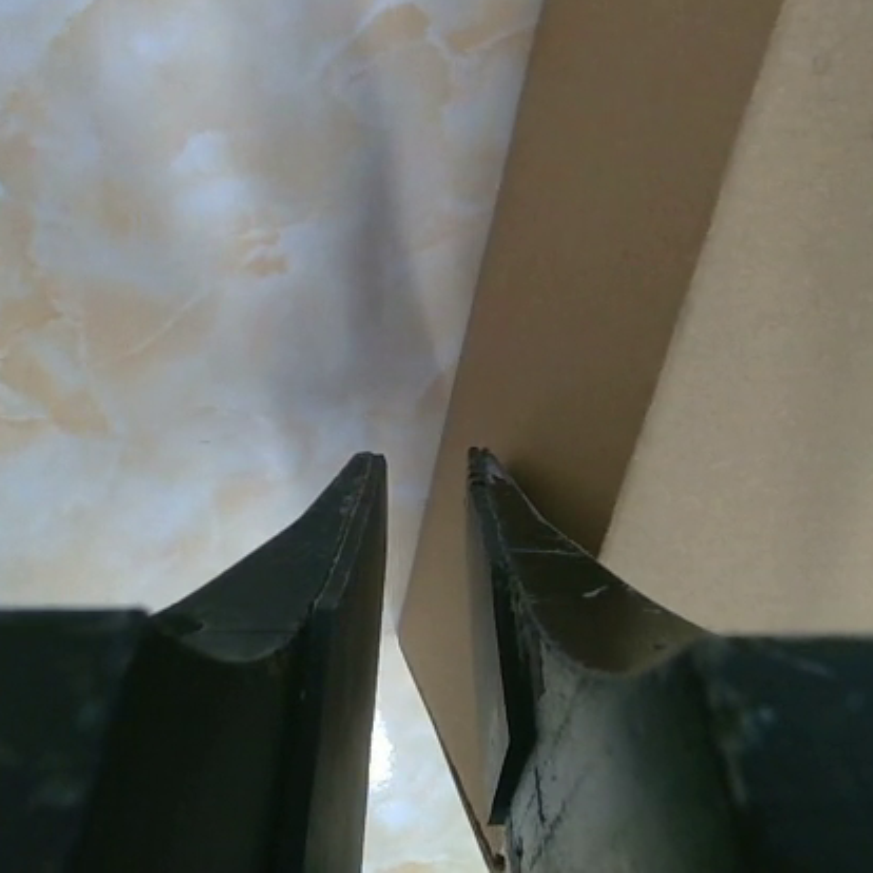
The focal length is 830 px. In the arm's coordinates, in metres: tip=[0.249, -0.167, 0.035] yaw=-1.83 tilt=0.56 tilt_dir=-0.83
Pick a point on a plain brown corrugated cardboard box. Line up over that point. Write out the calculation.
Plain brown corrugated cardboard box: pixel (859, 441)
Going straight down, the gripper lands at: (387, 419)
Offset right in the image: about 0.064 m
Offset up in the image: about 0.012 m (as if seen from straight overhead; perspective puts the point's pixel below the landing spot)
Image right, in the arm's axes = (cos(yaw), sin(yaw)) = (cos(-1.83), sin(-1.83)) = (-0.256, -0.967)
Image up, in the arm's axes = (-sin(yaw), cos(yaw)) = (0.967, -0.256)
Move = offset right * image right + offset up * image up = 0.064 * (-0.256, -0.967) + 0.012 * (0.967, -0.256) = (-0.005, -0.065) m
New position = tip + move = (0.249, -0.167) + (-0.005, -0.065) = (0.244, -0.232) m
Length of the move = sqrt((-0.005)^2 + (-0.065)^2) = 0.065 m
Lined up to begin with (within 0.02 m)? 0.065 >= 0.02, so no
